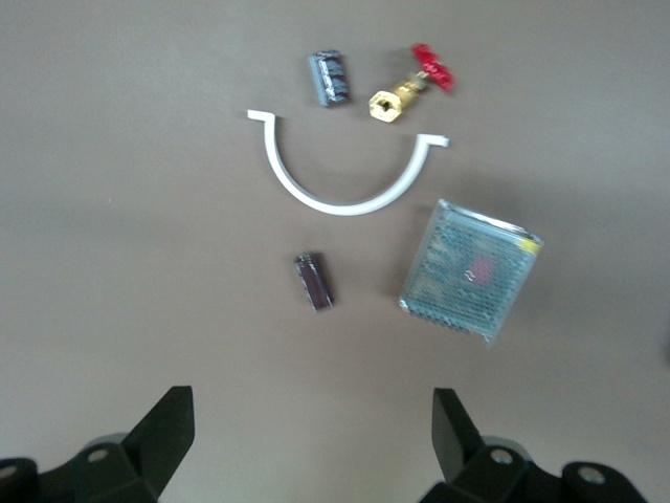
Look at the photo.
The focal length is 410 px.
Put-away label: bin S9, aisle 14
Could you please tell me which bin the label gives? Bin S9
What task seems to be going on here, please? Picking up small parts
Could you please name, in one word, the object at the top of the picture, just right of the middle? Valve
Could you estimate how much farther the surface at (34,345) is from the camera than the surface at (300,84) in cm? 11.1
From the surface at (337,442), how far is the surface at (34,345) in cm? 41.5
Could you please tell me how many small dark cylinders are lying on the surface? There are two small dark cylinders.
